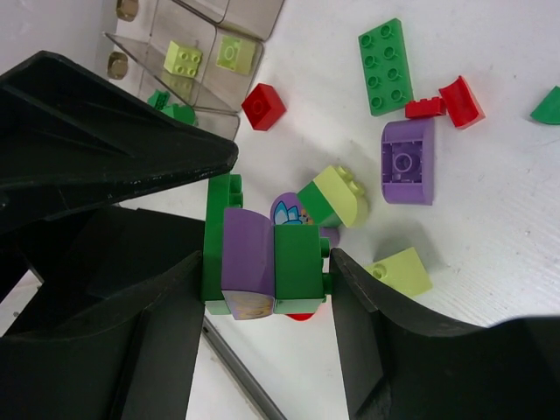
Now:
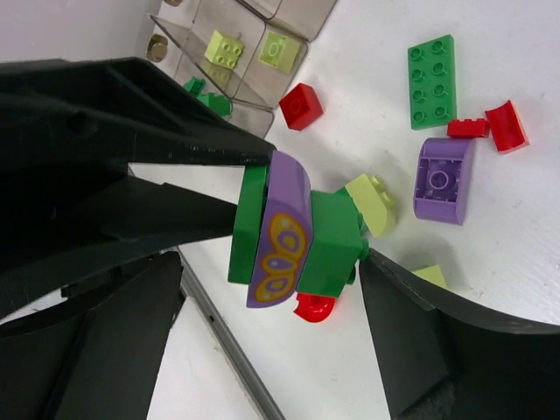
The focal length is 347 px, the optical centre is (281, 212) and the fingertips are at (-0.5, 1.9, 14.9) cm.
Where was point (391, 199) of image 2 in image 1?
[360, 187]
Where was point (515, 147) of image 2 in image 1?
[472, 121]
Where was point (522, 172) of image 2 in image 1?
[482, 146]
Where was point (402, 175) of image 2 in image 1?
[368, 162]
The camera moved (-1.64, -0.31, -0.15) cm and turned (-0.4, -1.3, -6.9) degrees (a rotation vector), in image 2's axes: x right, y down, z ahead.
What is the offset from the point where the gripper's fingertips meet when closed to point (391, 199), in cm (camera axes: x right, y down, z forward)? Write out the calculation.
Match in image 1: (360, 187)
Lens distortion: small
Corrected for the turn = (360, 187) rotated by (0.4, 1.3, 6.9) degrees = (371, 195)
Shift in x = 371 - 391 = -20 px
Pixels from centre = 371 - 281 = 90 px
Depth = (focal length * move right - pixels from centre * move ahead) / shift = (347 * (-1.64) - 90 * (-0.15)) / (-20) = (-569.08 - (-13.5)) / (-20) = -555.58 / (-20) = 27.8 cm
Right of the camera = (x - centre x) * depth / focal length = (391 - 281) * 27.8 / 347 = 8.8 cm
Down from the camera = (y - centre y) * depth / focal length = (199 - 212) * 27.8 / 347 = -1.0 cm
Offset = (right, down, depth) - fingertips = (8.8, -1.0, 27.8) - (-0.5, 1.9, 14.9) = (9.3, -2.9, 12.9) cm
If I closed now, would that point be between the fingertips? no
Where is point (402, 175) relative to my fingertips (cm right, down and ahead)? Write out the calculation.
Match in image 1: (368, 162)
Lens distortion: small
Corrected for the turn = (368, 162) rotated by (0.4, 1.3, 6.9) degrees = (382, 171)
Shift in x = 382 - 402 = -20 px
Pixels from centre = 382 - 281 = 101 px
Depth = (focal length * move right - pixels from centre * move ahead) / shift = (347 * (-1.64) - 101 * (-0.15)) / (-20) = (-569.08 - (-15.15)) / (-20) = -553.93 / (-20) = 27.7 cm
Right of the camera = (x - centre x) * depth / focal length = (402 - 281) * 27.7 / 347 = 9.7 cm
Down from the camera = (y - centre y) * depth / focal length = (175 - 212) * 27.7 / 347 = -3.0 cm
Offset = (right, down, depth) - fingertips = (9.7, -3.0, 27.7) - (-0.5, 1.9, 14.9) = (10.2, -4.9, 12.8) cm
If I closed now, would that point be between the fingertips? no
